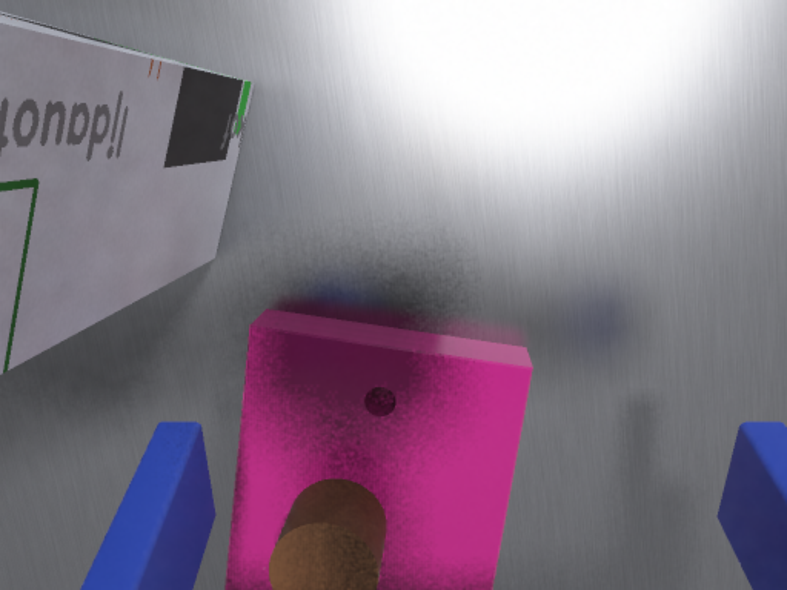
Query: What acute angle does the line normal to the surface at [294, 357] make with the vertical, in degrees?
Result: 0
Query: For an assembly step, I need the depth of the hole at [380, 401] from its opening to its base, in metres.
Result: 0.008
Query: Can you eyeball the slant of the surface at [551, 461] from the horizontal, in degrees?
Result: 0
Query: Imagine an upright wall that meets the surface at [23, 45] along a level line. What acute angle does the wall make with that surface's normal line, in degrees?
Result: 90
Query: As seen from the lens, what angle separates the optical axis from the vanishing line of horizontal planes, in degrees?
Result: 77
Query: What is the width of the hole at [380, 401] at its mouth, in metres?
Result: 0.008
